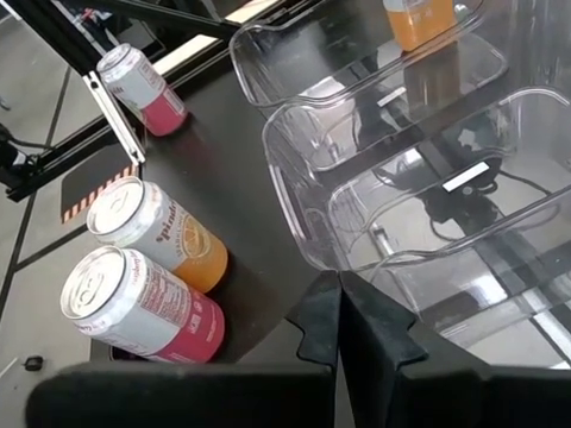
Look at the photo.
point (80, 37) range from camera	55.1 centimeters.
distant one of point (117, 378), point (25, 383)	Point (25, 383).
distance from point (251, 31) to point (44, 257)	237.7 centimeters.
point (30, 136) depth from viewpoint	343.6 centimeters.
point (205, 249) compared to point (44, 257), nearer	Point (205, 249).
